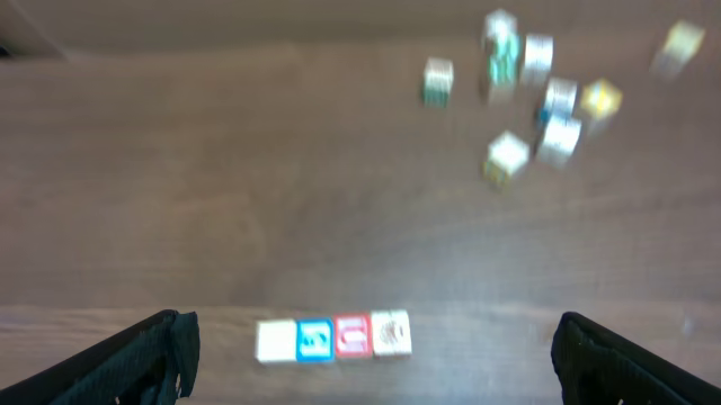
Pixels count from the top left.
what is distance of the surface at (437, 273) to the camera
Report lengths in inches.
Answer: Close to 13.3 inches.
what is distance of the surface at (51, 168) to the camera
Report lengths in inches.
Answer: Close to 17.1 inches.
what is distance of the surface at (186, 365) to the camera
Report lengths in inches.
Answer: Close to 3.6 inches.
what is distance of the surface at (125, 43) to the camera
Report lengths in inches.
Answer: Close to 22.0 inches.
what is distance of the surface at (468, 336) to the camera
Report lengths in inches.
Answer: Close to 12.2 inches.
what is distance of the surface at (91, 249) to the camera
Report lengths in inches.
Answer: Close to 14.8 inches.
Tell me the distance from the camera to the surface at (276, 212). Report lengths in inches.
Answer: 15.1 inches from the camera.
